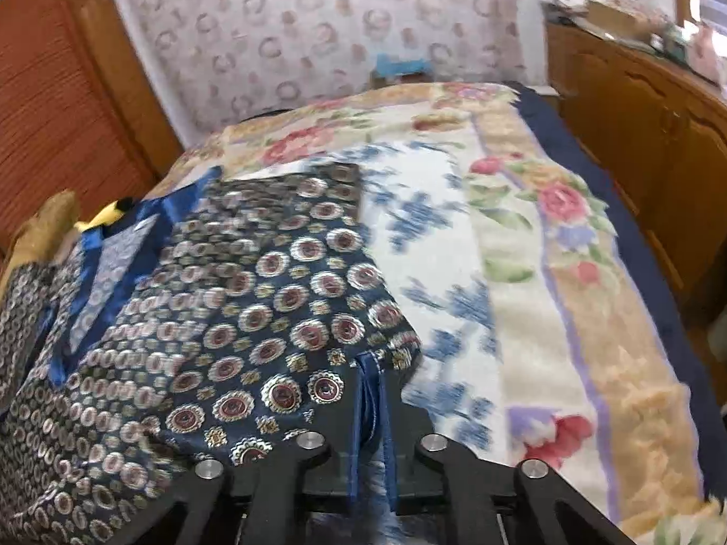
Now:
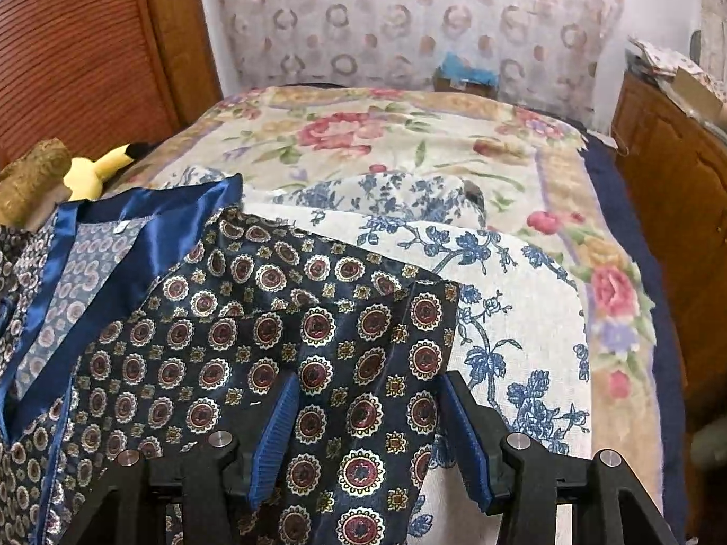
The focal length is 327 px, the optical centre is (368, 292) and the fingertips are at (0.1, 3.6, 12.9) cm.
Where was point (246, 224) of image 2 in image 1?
[231, 183]
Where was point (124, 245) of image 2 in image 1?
[144, 232]
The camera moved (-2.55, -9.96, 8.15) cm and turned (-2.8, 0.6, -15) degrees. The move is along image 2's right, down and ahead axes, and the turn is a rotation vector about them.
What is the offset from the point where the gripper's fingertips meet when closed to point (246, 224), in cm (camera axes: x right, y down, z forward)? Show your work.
In image 1: (231, 183)
Lens distortion: too large to triangulate
Depth by eye: about 17.2 cm
Right of the camera: about -6.9 cm
Down from the camera: about -3.8 cm
From the fingertips = (right, down, depth) - fingertips = (-6.9, -3.8, 17.2) - (0.1, 3.6, 12.9) = (-7.0, -7.4, 4.3) cm
Between the fingers? no
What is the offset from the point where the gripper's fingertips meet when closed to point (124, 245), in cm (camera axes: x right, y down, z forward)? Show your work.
In image 1: (144, 232)
Lens distortion: too large to triangulate
Depth by eye: about 18.8 cm
Right of the camera: about -17.9 cm
Down from the camera: about -3.4 cm
From the fingertips = (right, down, depth) - fingertips = (-17.9, -3.4, 18.8) - (0.1, 3.6, 12.9) = (-18.0, -7.0, 5.9) cm
Between the fingers? no
